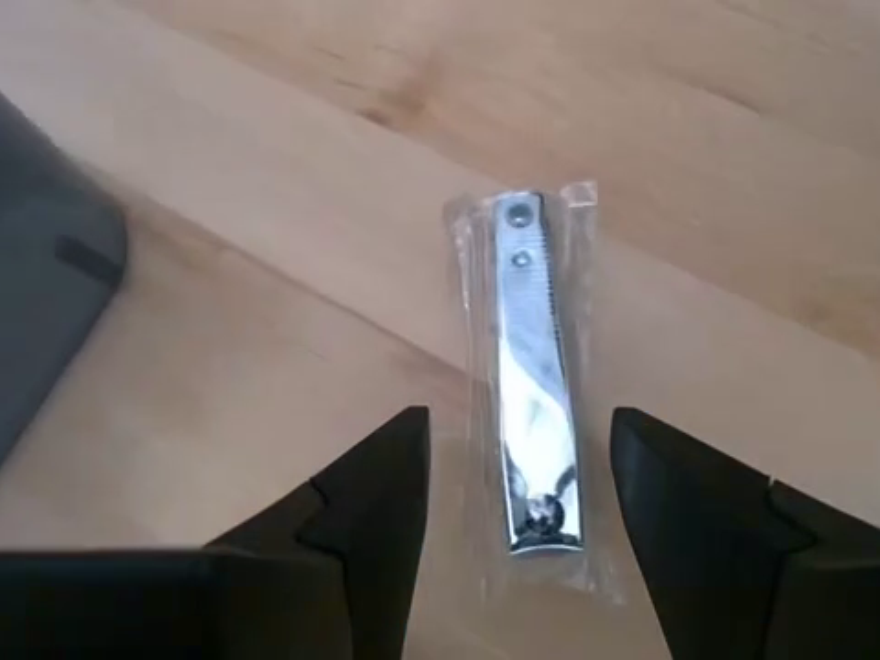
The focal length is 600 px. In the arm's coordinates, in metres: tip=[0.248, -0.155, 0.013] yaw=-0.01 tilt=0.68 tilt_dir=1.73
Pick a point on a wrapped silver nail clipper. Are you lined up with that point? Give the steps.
Wrapped silver nail clipper: at (528, 398)
Where the gripper would land if it went straight down: (529, 450)
Error right in the picture ≈ 0.001 m
Error up in the picture ≈ 0.011 m
Picture right, in the arm's axes = (cos(yaw), sin(yaw)) = (cos(-0.01), sin(-0.01)) = (1.000, -0.010)
Picture up, in the arm's axes = (-sin(yaw), cos(yaw)) = (0.010, 1.000)
Move = error right * picture right + error up * picture up = 0.001 * (1.000, -0.010) + 0.011 * (0.010, 1.000) = (0.001, 0.011) m
Goal = tip + move = (0.248, -0.155) + (0.001, 0.011) = (0.249, -0.144) m
Distance to move = sqrt(0.001^2 + 0.011^2) = 0.011 m
Lined up (within 0.02 m)? 0.011 < 0.02, so yes
